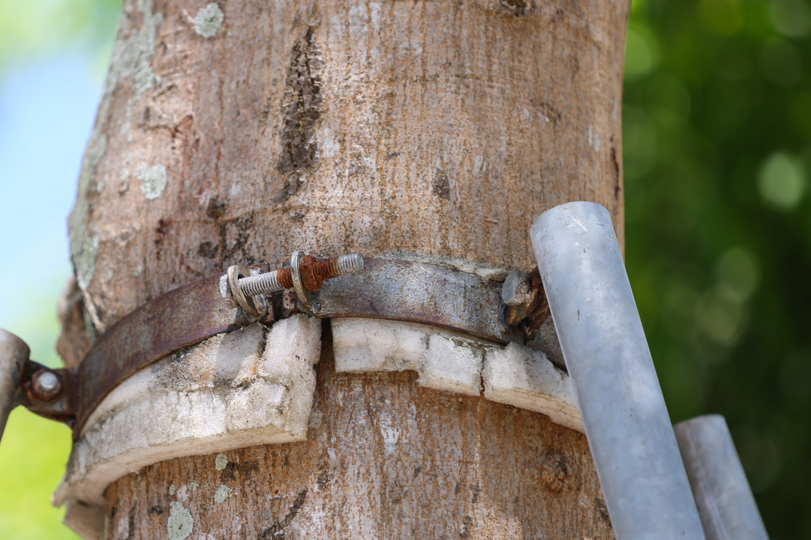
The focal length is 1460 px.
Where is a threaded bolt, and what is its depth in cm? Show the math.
Location: (307, 271)
Edges: (241, 289), (362, 261)
Apparent size = √((362 - 241)² + (289 - 261)²) = 124 px
Physical size ≈ 7.4 cm
Depth = focal length · physical size / apparent size = 1460 · 7.4 / 124 = 87.1 cm
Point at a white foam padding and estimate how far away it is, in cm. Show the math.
Location: (198, 405)
Edges: (53, 497), (319, 347)
Apparent size = √((319 - 53)² + (497 - 347)²) = 305 px
Physical size ≈ 18.7 cm
Depth = focal length · physical size / apparent size = 1460 · 18.7 / 305 = 89.5 cm
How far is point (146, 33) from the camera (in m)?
1.057
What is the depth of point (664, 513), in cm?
77.9
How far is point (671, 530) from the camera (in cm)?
77.6
